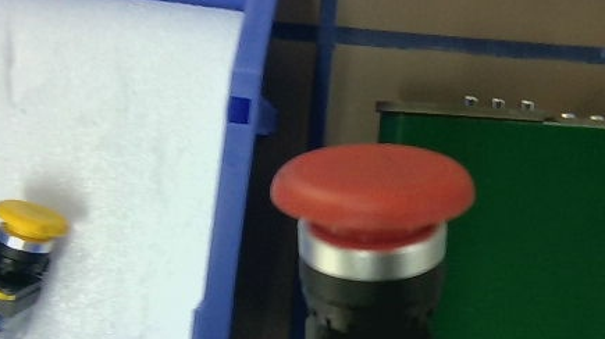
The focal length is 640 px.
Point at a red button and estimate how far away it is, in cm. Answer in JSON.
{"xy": [366, 195], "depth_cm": 12.5}
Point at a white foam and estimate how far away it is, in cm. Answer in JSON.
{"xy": [82, 100], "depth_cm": 35.4}
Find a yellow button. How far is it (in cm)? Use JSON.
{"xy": [35, 222], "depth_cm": 33.1}
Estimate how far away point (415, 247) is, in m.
0.13
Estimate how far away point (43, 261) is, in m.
0.34
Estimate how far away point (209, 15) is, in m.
0.35
